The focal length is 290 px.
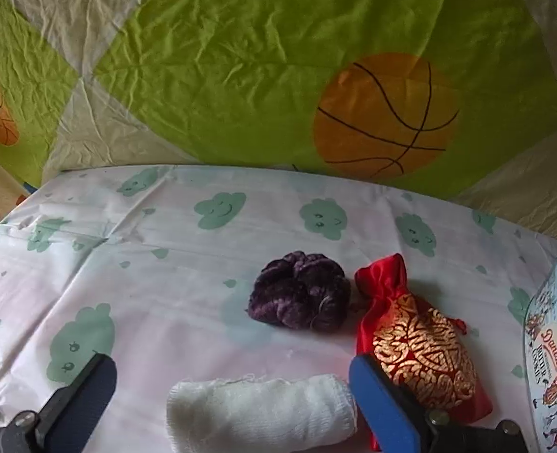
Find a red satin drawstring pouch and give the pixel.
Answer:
[418,354]

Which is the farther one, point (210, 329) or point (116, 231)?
point (116, 231)

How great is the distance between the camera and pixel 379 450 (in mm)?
105

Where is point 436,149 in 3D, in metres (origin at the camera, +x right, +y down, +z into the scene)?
(0.172, -0.088, 0.277)

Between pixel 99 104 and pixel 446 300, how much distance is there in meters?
0.392

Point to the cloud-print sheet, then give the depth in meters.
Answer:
[155, 282], 0.189 meters

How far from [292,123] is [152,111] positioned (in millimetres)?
147

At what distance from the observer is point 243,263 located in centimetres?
21.3

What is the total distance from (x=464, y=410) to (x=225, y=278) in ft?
0.563

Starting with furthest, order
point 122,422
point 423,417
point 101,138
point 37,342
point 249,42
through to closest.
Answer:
point 101,138 > point 249,42 > point 37,342 > point 122,422 > point 423,417

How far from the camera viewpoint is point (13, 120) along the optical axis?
0.947 feet

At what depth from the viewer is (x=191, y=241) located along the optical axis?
230 millimetres

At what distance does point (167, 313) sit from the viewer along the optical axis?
0.168m

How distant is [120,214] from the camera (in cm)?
26.0

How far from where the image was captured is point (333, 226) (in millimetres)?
261

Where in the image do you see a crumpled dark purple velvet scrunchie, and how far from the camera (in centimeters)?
(300, 297), 14.8 centimeters

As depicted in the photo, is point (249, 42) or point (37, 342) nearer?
point (37, 342)

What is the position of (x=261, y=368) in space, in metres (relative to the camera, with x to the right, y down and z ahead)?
(-0.008, 0.075, 0.143)

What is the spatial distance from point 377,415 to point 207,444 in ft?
0.218

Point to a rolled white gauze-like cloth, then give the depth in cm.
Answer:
(260, 416), 9.4 cm

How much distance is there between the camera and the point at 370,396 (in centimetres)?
8.9
